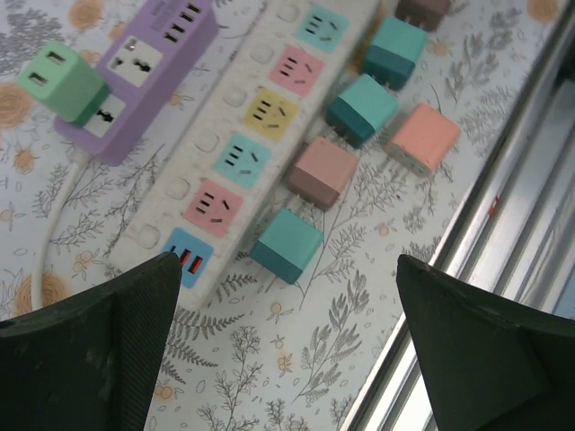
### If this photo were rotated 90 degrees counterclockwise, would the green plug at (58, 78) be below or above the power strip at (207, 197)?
below

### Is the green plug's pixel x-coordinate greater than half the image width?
no

